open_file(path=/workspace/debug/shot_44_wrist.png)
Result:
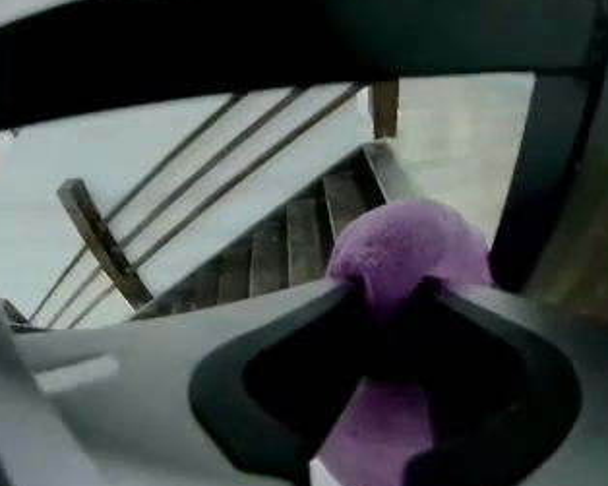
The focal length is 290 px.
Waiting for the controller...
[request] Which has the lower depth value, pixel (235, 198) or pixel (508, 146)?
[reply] pixel (508, 146)
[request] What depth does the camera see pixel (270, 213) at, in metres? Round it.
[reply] 1.9
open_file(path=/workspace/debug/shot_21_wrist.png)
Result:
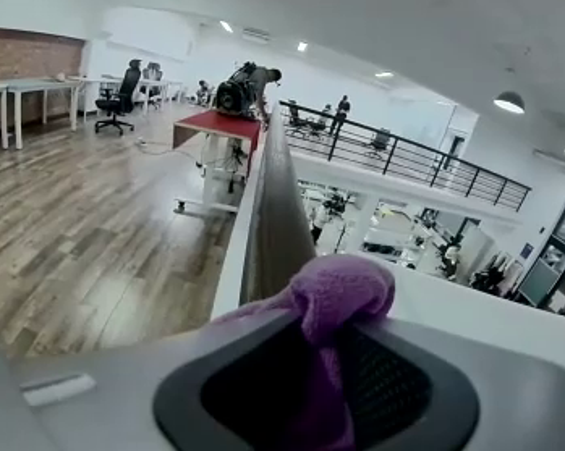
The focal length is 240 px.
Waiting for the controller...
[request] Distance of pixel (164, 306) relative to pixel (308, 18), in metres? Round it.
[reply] 4.5
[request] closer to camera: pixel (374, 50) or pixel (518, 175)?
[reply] pixel (374, 50)
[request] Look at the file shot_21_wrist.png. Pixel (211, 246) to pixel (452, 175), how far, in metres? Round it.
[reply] 5.9
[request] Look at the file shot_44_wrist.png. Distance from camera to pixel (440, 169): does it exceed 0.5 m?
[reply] Yes
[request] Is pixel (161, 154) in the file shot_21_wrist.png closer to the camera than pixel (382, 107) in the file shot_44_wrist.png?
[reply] No
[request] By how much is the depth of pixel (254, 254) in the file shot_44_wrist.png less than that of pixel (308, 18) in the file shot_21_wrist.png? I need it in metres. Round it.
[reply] 1.6
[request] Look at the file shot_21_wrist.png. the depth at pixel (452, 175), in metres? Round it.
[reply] 5.0
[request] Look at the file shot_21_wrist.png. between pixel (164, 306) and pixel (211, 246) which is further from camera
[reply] pixel (211, 246)
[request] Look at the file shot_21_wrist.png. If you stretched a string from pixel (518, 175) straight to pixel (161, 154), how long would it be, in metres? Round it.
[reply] 8.6
